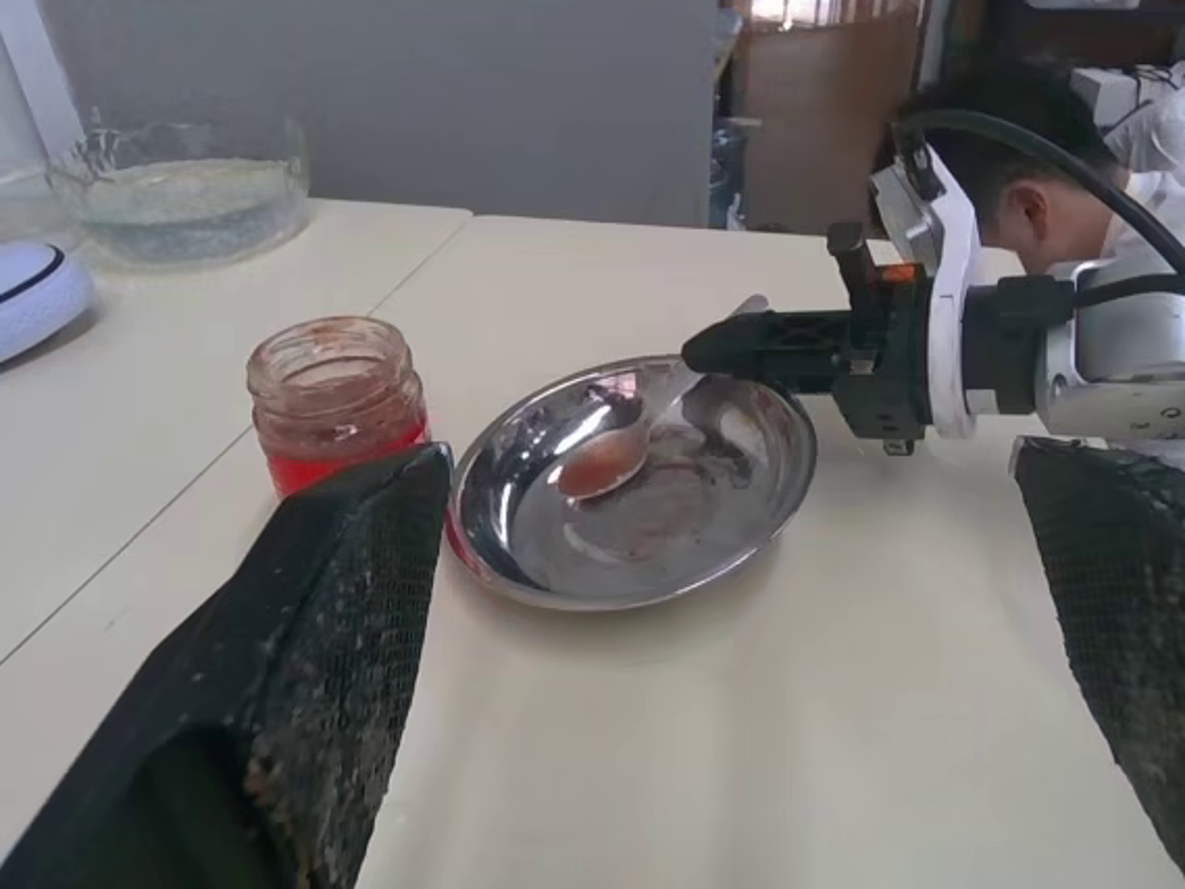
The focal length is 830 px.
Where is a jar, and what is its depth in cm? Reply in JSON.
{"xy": [336, 384], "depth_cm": 26.9}
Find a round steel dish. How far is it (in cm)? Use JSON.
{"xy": [723, 481], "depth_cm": 33.5}
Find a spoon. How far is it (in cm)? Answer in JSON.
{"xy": [604, 463], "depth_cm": 34.2}
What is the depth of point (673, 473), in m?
0.341
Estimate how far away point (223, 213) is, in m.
0.547
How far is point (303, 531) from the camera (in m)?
0.071
